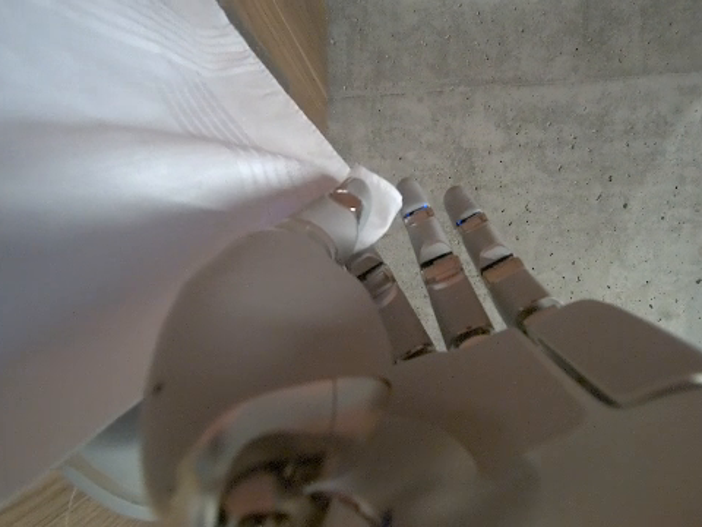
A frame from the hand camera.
quick q: the point at (398,176) under 1200 mm from the cam? (Y/N)

Y

Depth to the point at (680,76), please. Use mm. Reply in plain English.

About 578 mm.

Distance, the point at (347,95) to the point at (701,110)? Use mm. Reply in plain English.

Roughly 673 mm in a straight line.

Is the point at (701,110) at less than 300 mm from the camera? (Y/N)

N

Tell me how far into the scene the point at (347,95) sits, measured from the camera. Use mm. Reply in plain English.

Approximately 689 mm.

